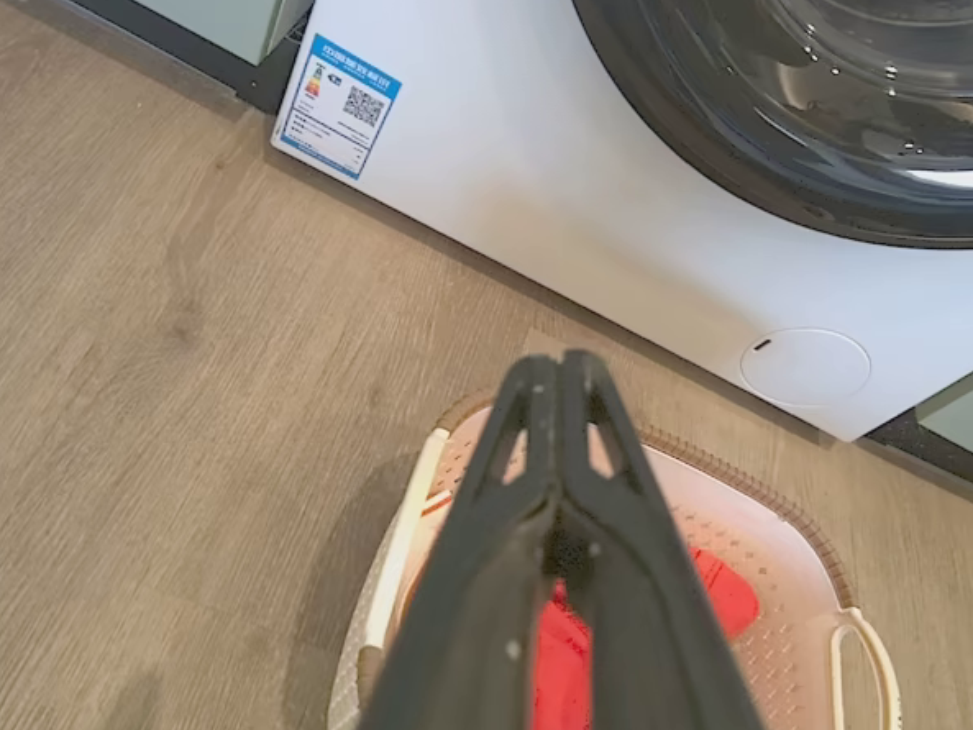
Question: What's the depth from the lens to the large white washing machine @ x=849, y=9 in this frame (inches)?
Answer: approximately 19.3 inches

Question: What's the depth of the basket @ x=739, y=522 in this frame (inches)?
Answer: approximately 20.7 inches

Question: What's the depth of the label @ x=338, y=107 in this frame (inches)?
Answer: approximately 23.8 inches

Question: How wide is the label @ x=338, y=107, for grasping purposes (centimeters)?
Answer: approximately 6.8 centimeters

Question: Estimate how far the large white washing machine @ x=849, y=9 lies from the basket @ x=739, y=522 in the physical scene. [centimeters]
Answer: approximately 33.2 centimeters

